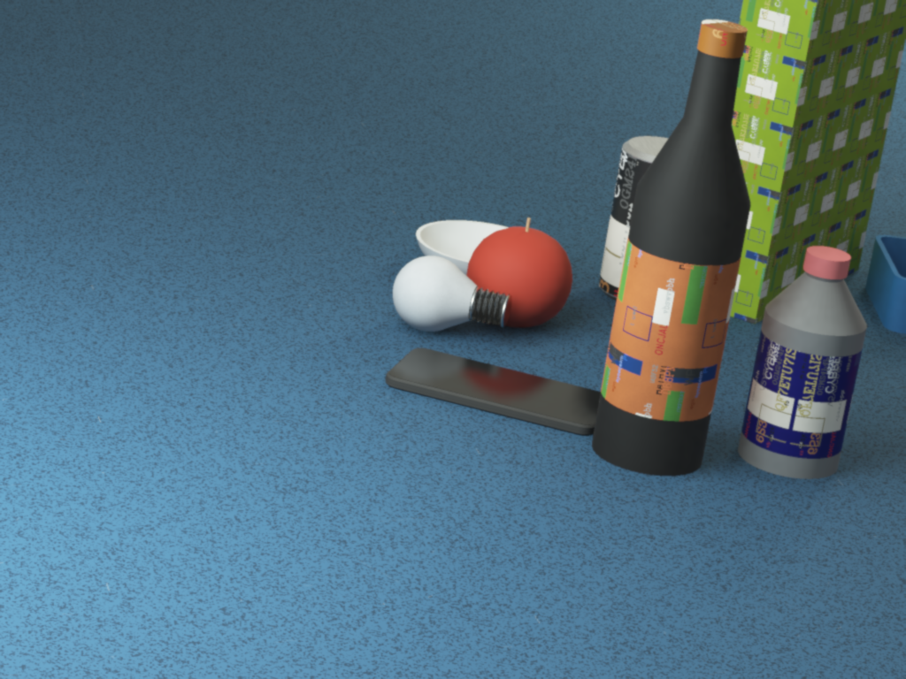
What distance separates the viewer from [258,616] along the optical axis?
168.2 centimetres

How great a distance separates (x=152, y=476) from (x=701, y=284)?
379 millimetres

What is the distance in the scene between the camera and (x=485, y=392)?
80.68 inches

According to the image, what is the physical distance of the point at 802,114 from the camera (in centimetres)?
225.3

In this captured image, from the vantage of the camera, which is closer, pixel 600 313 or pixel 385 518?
pixel 385 518

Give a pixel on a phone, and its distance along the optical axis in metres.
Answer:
(496, 390), 2.056 metres

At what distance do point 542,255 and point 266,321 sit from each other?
209mm

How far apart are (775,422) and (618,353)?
123 millimetres

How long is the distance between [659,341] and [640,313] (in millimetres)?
23

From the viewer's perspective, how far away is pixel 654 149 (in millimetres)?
2272

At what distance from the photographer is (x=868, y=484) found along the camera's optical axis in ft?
6.610

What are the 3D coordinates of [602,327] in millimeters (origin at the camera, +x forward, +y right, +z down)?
(2238, 114, -9)

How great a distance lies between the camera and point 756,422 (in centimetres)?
200.9

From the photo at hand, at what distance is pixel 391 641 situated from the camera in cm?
167.7

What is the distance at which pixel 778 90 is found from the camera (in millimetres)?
2241

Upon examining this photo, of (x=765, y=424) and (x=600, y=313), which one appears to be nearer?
(x=765, y=424)

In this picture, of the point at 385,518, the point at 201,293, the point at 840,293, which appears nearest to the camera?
the point at 385,518

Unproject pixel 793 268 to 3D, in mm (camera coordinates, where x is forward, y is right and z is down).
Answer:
(2333, 269, -56)

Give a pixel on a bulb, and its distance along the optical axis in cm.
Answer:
[445,297], 214.2 cm
